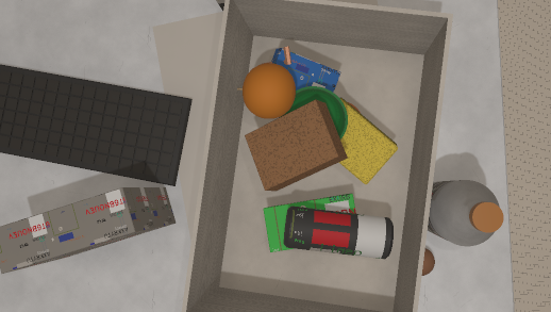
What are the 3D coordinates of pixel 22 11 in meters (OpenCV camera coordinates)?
(-0.387, -0.221, 1.046)

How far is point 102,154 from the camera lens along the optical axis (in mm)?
1006

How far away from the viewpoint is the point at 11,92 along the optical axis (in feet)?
3.358

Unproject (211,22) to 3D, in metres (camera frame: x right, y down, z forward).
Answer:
(-0.096, -0.198, 1.018)

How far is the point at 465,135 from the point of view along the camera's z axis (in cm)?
97.6

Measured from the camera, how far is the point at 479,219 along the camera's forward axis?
0.675 metres

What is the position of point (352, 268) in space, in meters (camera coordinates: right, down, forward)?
(0.110, 0.160, 0.979)

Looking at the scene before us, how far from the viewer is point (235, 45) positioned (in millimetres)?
870

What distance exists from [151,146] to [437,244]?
43.3cm

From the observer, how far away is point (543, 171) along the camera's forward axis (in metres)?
1.681

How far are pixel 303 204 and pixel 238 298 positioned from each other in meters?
0.153

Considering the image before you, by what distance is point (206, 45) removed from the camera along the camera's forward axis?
1017mm

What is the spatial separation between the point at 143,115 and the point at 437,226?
46.0cm

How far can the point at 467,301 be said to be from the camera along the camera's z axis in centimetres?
96.6

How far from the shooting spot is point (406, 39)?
90.3cm
